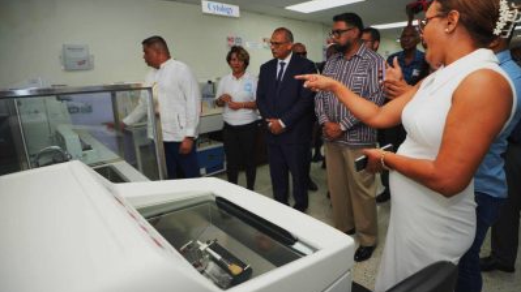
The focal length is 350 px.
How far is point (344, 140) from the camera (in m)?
2.347
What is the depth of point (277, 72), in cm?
283.0
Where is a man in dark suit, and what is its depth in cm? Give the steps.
Position in the image: (286, 117)
Edge pixels: (281, 28), (295, 207)
Apparent span = √((295 - 281)² + (207 - 28)²) = 180 px
Physical span ≈ 146.6 cm
Distance = focal length · physical span / apparent span = 350 · 146.6 / 180 = 285.1 cm
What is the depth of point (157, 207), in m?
1.154
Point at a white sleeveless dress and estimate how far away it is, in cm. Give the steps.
Position in the image: (418, 204)
Edge pixels: (410, 274), (457, 60)
Apparent span = √((457 - 410)² + (274 - 60)²) = 219 px
Physical span ≈ 78.7 cm
Distance = focal length · physical span / apparent span = 350 · 78.7 / 219 = 125.8 cm
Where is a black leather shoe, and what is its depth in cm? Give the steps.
Position in the image: (494, 265)
Edge pixels: (479, 262), (513, 269)
Apparent span = √((513 - 479)² + (269 - 262)²) = 35 px
Physical span ≈ 21.9 cm
Distance = focal length · physical span / apparent span = 350 · 21.9 / 35 = 219.0 cm
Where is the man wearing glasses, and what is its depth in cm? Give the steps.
Position in the image: (351, 133)
Edge pixels: (346, 13), (357, 261)
Apparent span = √((357 - 346)² + (261 - 13)²) = 248 px
Physical span ≈ 168.0 cm
Distance = focal length · physical span / apparent span = 350 · 168.0 / 248 = 237.1 cm
